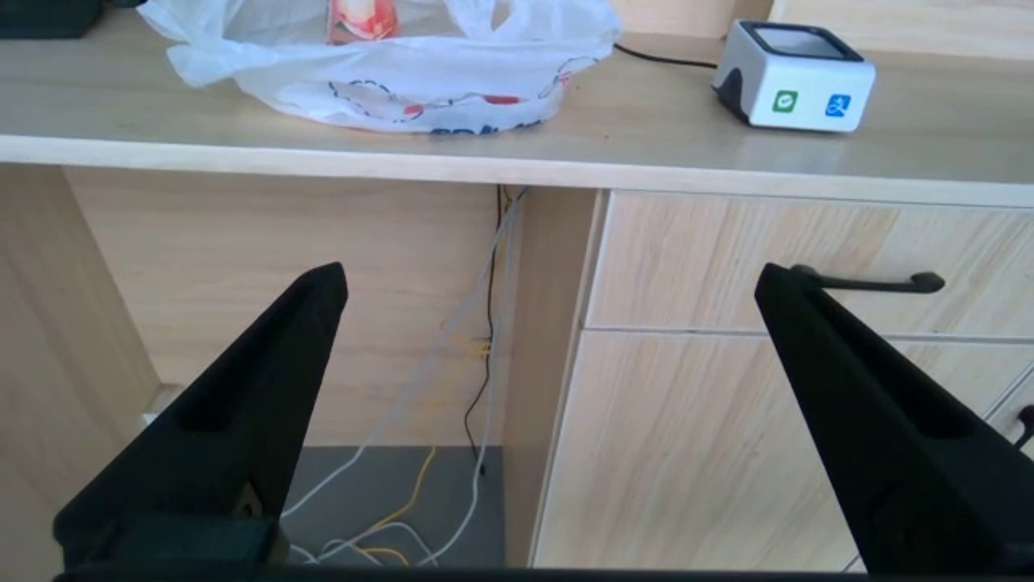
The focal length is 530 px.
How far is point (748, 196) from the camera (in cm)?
38.5
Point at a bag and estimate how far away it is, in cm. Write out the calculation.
Location: (404, 65)
Edge pixels: (172, 67), (588, 67)
Apparent span = 588 − 172 = 416 px
Physical span ≈ 29.0 cm
Distance = focal length × physical span ÷ apparent span = 530 × 29.0 ÷ 416 = 36.9 cm
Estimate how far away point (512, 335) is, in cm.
101.9
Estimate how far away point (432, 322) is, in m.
1.045
